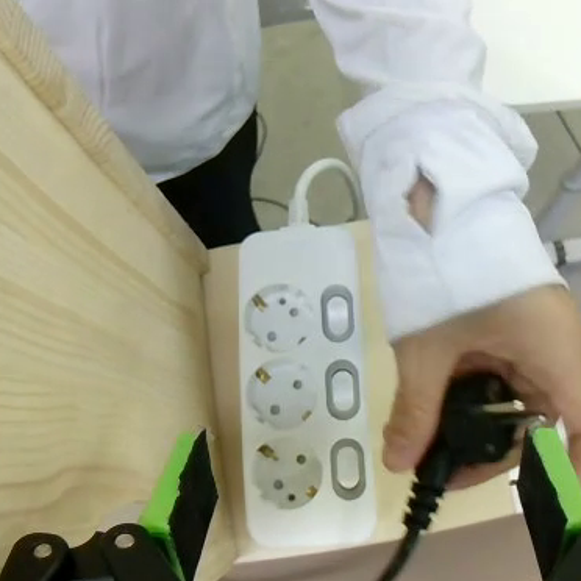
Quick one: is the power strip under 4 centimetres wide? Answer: no
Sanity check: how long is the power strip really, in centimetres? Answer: 17.6 centimetres
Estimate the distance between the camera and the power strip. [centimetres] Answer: 29.4 centimetres
